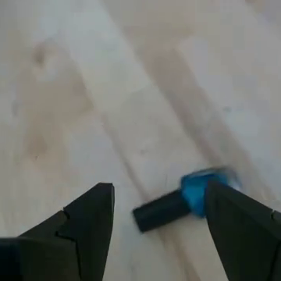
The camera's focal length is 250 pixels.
<question>vertical gripper-frame offset to the dark cap at (155, 214)? I need it in mm.</question>
<answer>34 down</answer>
<question>How much more must the gripper move forward for its fingers to be level with the dark cap at (155, 214)? I need it in mm. Digits only.</question>
<answer>28</answer>
<question>Relative to the hand, does the blue nail polish bottle at (196, 193) fall on the left or right?</question>
<answer>right</answer>
<question>In the hand cam, gripper up or down to aim squarely at the blue nail polish bottle at (196, 193)?</question>
<answer>down</answer>
